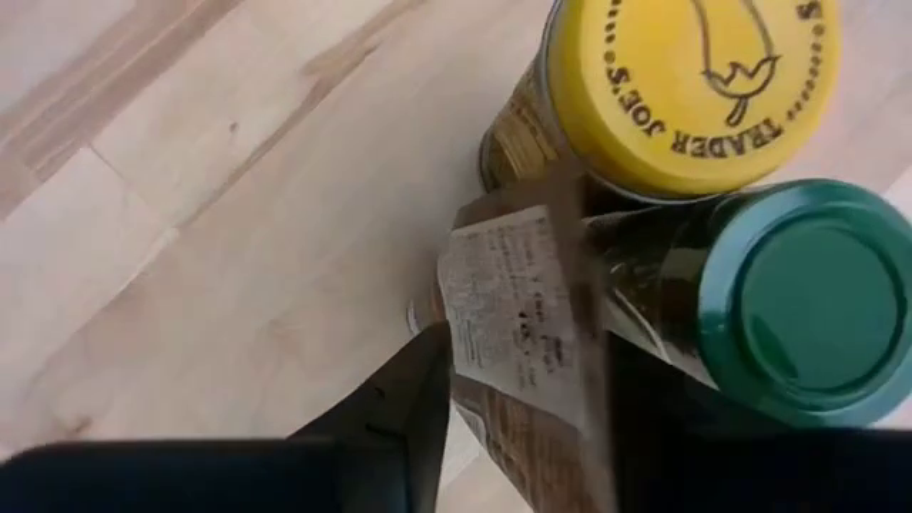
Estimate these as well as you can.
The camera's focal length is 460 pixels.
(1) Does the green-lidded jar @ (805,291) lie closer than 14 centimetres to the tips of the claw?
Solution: Yes.
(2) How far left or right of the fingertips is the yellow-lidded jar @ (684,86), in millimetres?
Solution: About 27 millimetres right.
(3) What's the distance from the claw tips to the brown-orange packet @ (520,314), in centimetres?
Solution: My estimate: 2.1 centimetres.
